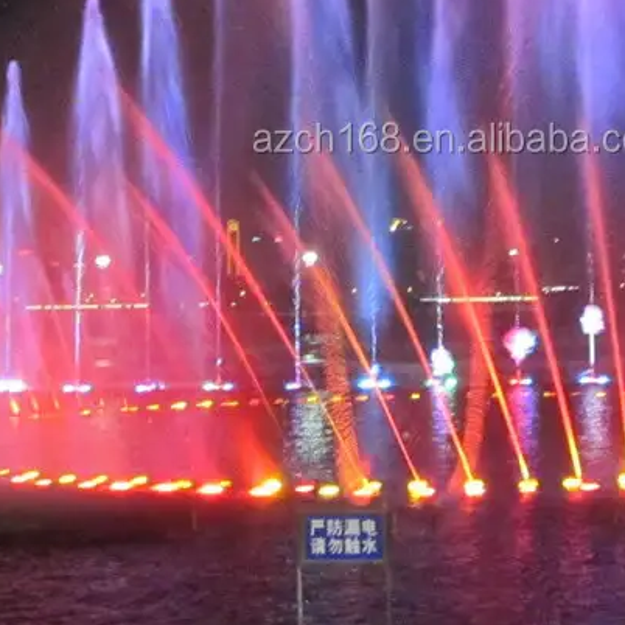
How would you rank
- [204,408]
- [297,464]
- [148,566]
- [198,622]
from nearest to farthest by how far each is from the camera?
[198,622] → [148,566] → [297,464] → [204,408]

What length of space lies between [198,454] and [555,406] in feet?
25.3

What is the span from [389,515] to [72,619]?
2712 millimetres

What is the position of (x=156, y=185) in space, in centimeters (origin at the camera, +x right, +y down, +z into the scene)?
(-346, -282, 3793)

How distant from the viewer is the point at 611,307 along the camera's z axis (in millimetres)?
40106

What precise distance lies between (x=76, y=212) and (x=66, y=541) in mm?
27386

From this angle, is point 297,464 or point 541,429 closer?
point 297,464

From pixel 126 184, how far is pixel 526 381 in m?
11.4

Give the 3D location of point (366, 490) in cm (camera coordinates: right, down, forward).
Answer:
(47, 153, 1487)

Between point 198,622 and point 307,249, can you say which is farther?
point 307,249

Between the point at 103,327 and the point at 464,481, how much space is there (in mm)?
27851

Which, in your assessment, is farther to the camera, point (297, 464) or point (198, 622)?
point (297, 464)

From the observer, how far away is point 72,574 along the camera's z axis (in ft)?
38.5

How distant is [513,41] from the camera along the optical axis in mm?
32660

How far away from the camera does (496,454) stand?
18213mm

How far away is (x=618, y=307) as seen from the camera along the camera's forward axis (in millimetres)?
50333

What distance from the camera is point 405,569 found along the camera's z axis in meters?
11.4

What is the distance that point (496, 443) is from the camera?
63.9ft

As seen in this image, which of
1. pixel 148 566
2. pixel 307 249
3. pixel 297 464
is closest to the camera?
pixel 148 566

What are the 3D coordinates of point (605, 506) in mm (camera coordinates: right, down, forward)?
(2293, 1514, 13311)

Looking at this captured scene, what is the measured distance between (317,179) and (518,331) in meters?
6.15

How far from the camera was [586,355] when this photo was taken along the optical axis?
38375mm

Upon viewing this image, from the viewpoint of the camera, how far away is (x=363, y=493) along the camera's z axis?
1461cm
